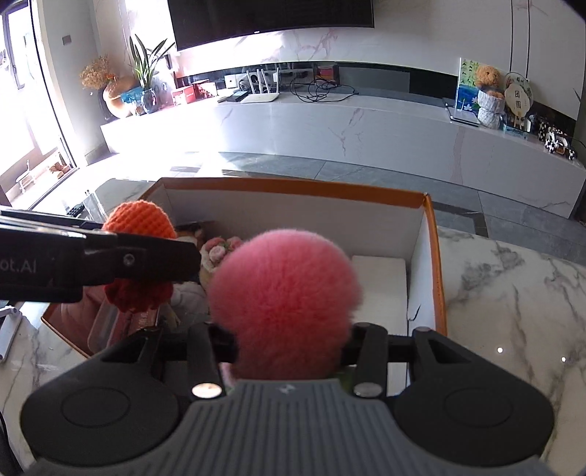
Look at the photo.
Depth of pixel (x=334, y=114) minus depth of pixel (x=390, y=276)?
90 centimetres
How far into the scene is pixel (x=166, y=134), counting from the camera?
165 centimetres
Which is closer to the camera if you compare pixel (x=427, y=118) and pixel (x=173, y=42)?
pixel (x=427, y=118)
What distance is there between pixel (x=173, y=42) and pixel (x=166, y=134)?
68 centimetres
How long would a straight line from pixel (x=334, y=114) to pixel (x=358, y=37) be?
46 centimetres
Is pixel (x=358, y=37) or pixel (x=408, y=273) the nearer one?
pixel (x=408, y=273)
